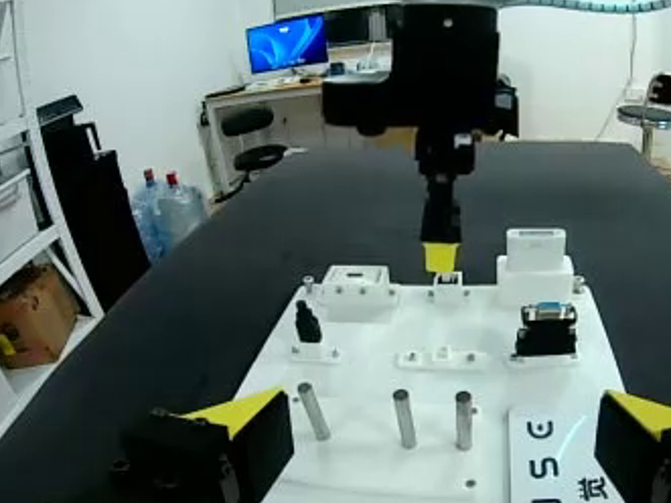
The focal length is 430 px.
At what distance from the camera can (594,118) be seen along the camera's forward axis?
2524mm

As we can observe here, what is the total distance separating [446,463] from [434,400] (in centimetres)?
4.9

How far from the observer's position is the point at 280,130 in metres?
3.187

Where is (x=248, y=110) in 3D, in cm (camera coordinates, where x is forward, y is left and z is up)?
(230.6, 52.1, 77.9)

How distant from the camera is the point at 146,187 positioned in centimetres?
211.1

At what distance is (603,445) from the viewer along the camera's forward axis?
0.290 ft

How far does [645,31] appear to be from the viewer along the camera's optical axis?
2.093 m

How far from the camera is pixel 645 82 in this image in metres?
2.248

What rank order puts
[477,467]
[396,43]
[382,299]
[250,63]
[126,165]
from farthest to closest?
[250,63], [126,165], [382,299], [396,43], [477,467]

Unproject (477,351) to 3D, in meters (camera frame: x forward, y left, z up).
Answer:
(0.276, -0.095, -0.070)

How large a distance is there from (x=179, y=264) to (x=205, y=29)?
263.4 cm

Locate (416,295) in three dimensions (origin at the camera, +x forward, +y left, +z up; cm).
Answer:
(34.9, -6.7, -3.6)

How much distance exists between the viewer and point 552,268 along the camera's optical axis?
0.291 meters

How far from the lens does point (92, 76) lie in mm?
1816

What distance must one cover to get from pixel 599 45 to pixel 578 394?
3042 mm

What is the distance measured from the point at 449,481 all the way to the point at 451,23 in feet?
0.827

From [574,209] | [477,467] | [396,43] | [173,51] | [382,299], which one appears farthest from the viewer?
[173,51]

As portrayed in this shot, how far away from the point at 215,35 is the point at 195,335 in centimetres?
286.1

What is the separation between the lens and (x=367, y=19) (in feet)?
9.469

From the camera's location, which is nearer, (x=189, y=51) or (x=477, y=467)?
(x=477, y=467)

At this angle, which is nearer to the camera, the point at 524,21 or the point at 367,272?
the point at 367,272

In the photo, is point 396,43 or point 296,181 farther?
point 296,181

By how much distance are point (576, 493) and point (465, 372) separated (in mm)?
113
